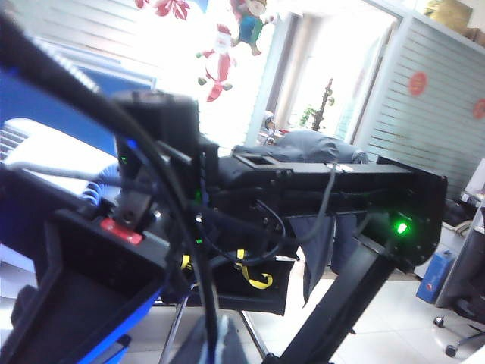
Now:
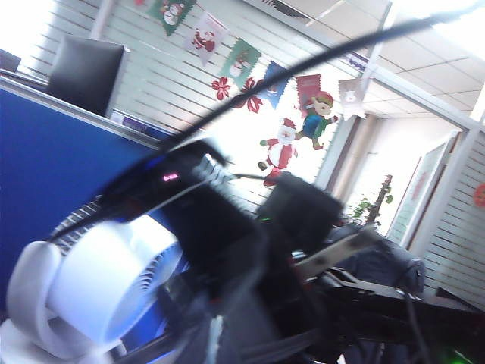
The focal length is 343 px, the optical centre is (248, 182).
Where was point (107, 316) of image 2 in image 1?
hidden
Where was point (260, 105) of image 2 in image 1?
[187, 9]
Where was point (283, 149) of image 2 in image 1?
[221, 58]
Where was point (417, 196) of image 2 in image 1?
[358, 94]
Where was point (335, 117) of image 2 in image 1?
[271, 17]
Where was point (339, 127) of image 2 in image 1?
[276, 29]
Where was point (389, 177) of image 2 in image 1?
[331, 79]
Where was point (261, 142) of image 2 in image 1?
[197, 54]
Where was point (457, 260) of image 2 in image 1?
[396, 149]
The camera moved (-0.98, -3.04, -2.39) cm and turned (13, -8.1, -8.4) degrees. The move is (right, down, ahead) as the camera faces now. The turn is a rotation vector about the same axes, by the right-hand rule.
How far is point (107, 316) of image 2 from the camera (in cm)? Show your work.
Match in image 1: hidden, so can't triangulate
Depth ≈ 44.6 cm
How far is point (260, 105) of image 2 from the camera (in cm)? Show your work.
Match in image 1: (187, 9)
Lens distortion: small
Without the rotation = (187, 9) rotated by (-13, 8.1, 8.4) degrees = (257, 96)
Disparity in y = 96 − 105 = -9 px, too small to triangulate
Depth ≈ 180.4 cm
